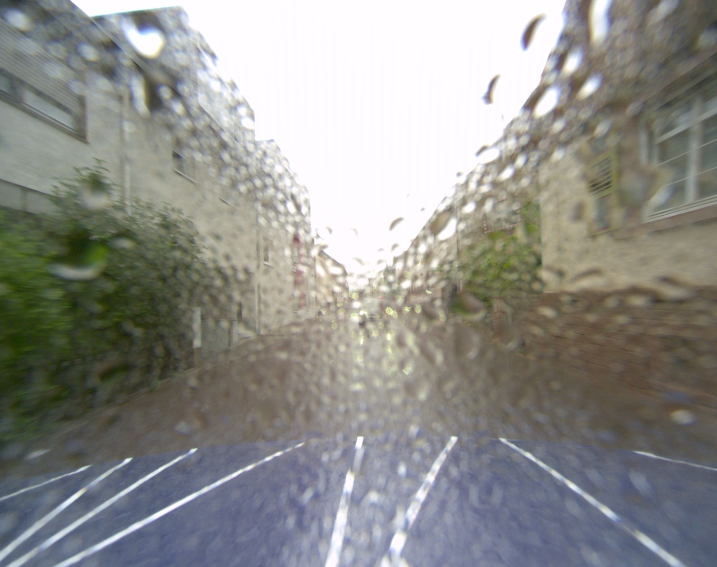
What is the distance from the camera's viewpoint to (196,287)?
16.3ft

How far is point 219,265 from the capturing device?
30.2 ft

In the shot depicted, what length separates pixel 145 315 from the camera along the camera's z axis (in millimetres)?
4581

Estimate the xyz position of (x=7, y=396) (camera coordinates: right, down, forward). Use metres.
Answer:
(-3.23, 1.04, 2.53)

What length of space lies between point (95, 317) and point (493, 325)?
9.52m

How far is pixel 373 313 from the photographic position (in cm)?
1541

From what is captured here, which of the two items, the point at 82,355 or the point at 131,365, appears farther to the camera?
the point at 131,365

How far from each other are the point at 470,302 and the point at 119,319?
39.4ft

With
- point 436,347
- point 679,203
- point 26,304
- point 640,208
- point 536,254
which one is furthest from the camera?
point 436,347

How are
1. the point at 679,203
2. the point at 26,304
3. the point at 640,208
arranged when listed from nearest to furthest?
the point at 26,304 → the point at 679,203 → the point at 640,208

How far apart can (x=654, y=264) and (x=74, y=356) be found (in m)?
7.37

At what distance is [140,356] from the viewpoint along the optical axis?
4291mm

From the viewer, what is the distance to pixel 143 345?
437cm

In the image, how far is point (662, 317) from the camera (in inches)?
129

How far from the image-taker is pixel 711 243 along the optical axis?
9.30 feet

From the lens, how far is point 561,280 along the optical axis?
4892 mm

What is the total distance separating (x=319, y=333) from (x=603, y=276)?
34.3 feet

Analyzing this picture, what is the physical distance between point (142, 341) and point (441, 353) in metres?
6.65

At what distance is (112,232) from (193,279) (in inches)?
47.4

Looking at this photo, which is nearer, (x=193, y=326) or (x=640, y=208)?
(x=640, y=208)

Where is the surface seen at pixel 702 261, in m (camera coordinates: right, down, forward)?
(3.62, -0.23, 2.91)

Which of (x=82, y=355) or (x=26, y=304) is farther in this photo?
(x=82, y=355)

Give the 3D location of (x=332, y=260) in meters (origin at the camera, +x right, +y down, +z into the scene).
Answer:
(-2.78, -2.48, 30.45)
